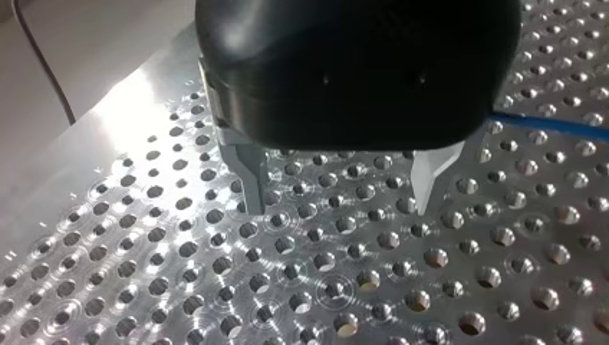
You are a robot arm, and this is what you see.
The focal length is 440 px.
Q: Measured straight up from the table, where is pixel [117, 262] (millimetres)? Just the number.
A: 0
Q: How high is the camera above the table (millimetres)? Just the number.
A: 160
